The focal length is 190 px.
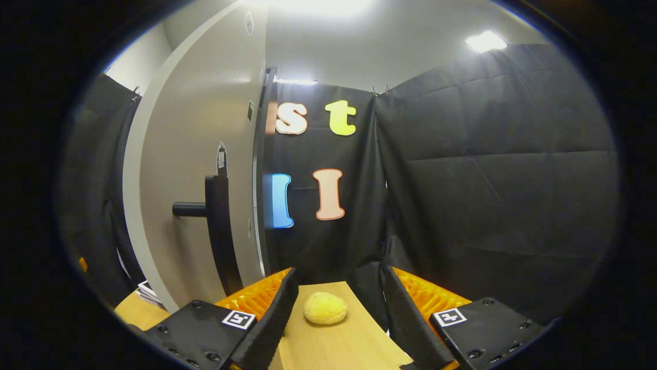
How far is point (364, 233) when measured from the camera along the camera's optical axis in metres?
0.865

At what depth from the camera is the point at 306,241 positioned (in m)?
0.816

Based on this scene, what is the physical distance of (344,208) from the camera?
2.889 feet

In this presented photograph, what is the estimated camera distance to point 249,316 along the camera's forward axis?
62mm

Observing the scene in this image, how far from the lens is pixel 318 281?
807 millimetres

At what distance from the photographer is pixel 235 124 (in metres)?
0.226

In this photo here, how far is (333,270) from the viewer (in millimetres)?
831

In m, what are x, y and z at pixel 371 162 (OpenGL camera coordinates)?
(0.213, 0.130, -0.919)

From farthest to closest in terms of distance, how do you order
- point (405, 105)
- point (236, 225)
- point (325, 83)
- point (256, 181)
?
point (325, 83) → point (405, 105) → point (256, 181) → point (236, 225)

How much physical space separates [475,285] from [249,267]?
0.668 meters

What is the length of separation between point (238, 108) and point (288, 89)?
32.02 inches

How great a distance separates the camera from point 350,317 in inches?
18.52

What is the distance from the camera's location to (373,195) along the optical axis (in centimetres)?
88.5

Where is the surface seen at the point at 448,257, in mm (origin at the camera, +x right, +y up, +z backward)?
(423, -288, -516)

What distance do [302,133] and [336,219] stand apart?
49.3 cm

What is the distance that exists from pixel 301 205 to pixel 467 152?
0.711 meters

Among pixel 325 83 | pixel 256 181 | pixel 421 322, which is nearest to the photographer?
pixel 421 322

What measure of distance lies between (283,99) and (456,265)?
44.81 inches

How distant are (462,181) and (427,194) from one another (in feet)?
0.505

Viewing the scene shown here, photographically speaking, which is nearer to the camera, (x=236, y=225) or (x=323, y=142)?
(x=236, y=225)

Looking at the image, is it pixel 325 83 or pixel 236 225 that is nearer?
pixel 236 225

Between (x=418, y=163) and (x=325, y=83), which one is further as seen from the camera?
(x=325, y=83)

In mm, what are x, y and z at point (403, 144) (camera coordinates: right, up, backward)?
(330, 207, -764)
